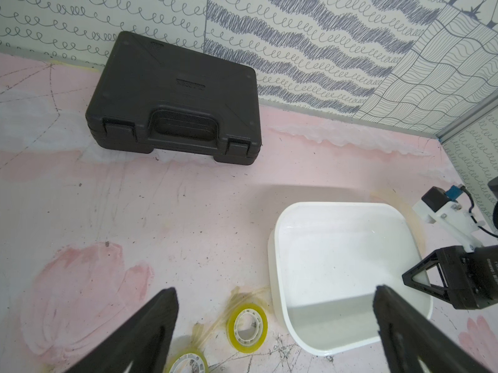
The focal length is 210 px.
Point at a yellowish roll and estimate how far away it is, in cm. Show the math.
Position in the image: (247, 343)
Opposite edges: (226, 328), (267, 328)
Apparent size = 267 - 226 = 41 px
Actual size ≈ 4.9 cm
Distance = focal length × actual size / apparent size = 210 × 4.9 / 41 = 25.1 cm
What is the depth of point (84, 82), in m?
0.343
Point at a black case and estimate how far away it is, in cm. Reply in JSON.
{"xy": [174, 99], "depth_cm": 31.1}
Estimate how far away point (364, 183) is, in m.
0.467
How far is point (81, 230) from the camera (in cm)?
25.2
